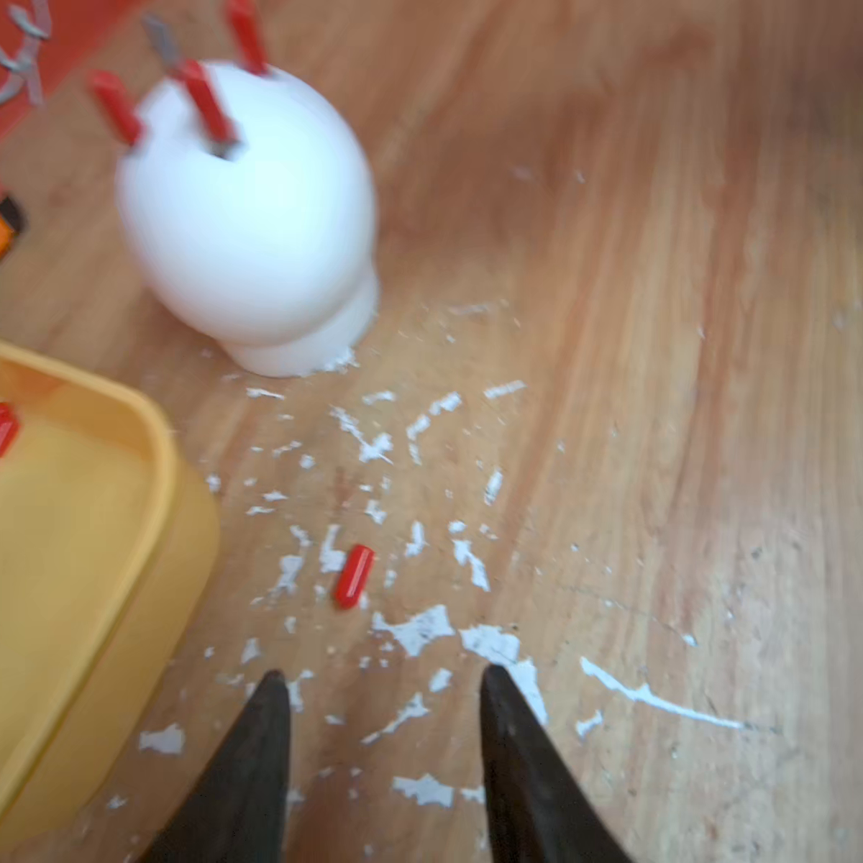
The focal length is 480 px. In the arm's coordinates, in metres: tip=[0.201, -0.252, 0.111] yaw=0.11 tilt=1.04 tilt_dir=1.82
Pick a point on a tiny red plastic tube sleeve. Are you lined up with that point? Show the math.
Tiny red plastic tube sleeve: at (358, 559)
Going straight down, the gripper lands at: (441, 712)
Gap right in the image ≈ -0.031 m
Gap up in the image ≈ 0.055 m
Image right, in the arm's axes = (cos(yaw), sin(yaw)) = (cos(0.11), sin(0.11)) = (0.994, 0.110)
Image up, in the arm's axes = (-sin(yaw), cos(yaw)) = (-0.110, 0.994)
Move = gap right · image right + gap up · image up = -0.031 · (0.994, 0.110) + 0.055 · (-0.110, 0.994) = (-0.037, 0.051) m
New position = tip + move = (0.201, -0.252) + (-0.037, 0.051) = (0.164, -0.201) m
Distance to move = √((-0.037)² + 0.051²) = 0.063 m
Lined up (within 0.02 m)? 0.063 ≥ 0.02, so no
